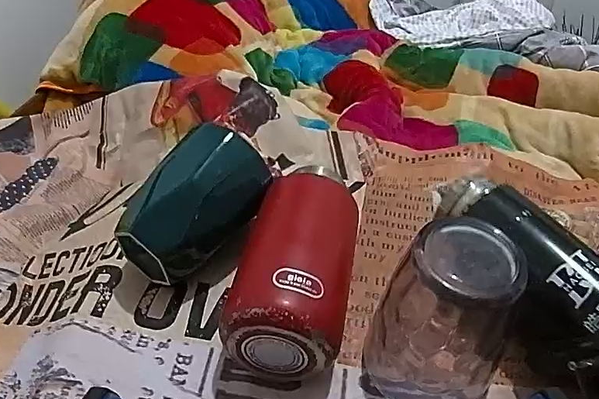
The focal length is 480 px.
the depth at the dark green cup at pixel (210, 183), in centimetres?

26.5 centimetres

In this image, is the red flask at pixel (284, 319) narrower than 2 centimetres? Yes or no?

No

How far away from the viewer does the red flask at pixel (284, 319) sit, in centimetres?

20.7 centimetres

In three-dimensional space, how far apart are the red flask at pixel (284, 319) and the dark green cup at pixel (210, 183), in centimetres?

10.2 centimetres

